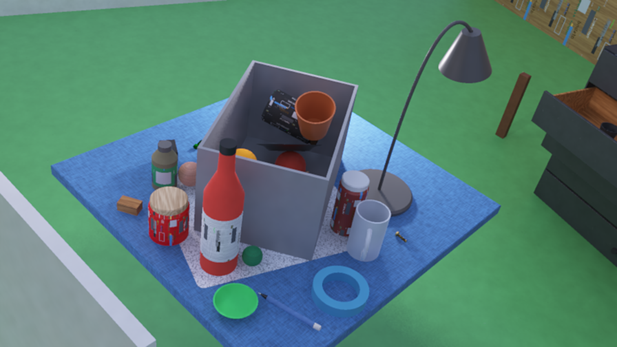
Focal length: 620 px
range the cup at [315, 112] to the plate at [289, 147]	0.1 metres
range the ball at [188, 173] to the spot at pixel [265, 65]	0.3 metres
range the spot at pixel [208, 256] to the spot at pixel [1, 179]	0.5 metres
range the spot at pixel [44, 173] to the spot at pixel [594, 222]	2.2 metres
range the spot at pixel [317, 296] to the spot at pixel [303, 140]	0.4 metres
